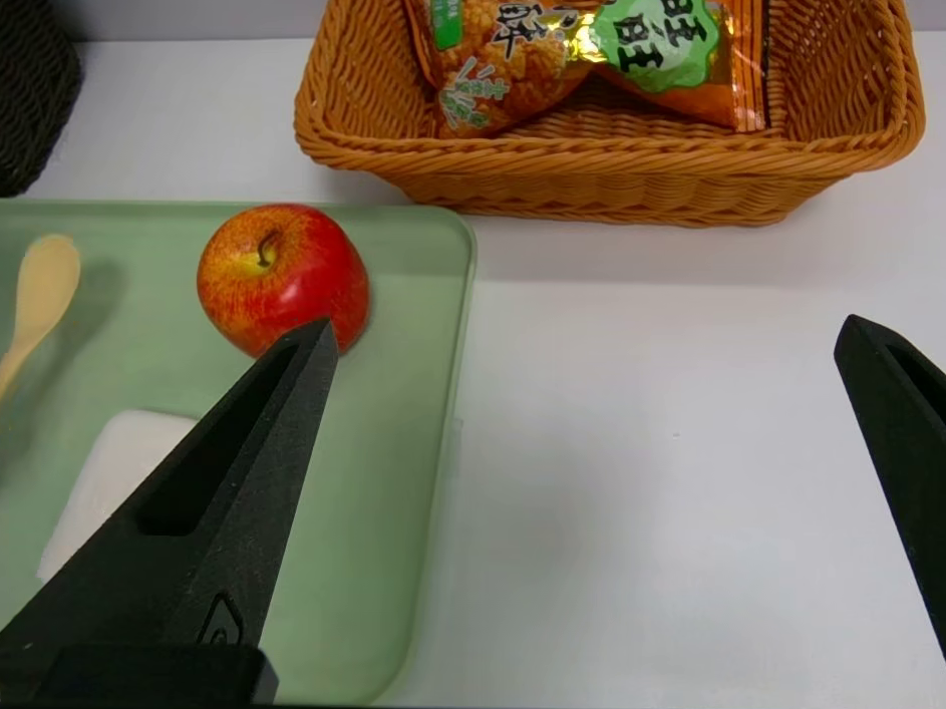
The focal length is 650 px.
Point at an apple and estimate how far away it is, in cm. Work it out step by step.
Pixel: (279, 269)
Edges: (196, 283), (366, 275)
Apparent span = sqrt((366 - 196)**2 + (283 - 275)**2) = 170 px
True span ~ 7.7 cm
Depth = focal length * true span / apparent span = 650 * 7.7 / 170 = 29.4 cm
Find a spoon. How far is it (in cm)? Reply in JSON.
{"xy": [52, 262], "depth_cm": 34.3}
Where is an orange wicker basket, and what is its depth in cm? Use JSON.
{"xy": [609, 161], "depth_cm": 28.7}
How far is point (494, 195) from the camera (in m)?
0.357
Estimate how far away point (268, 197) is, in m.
0.410
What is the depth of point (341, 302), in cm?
31.2
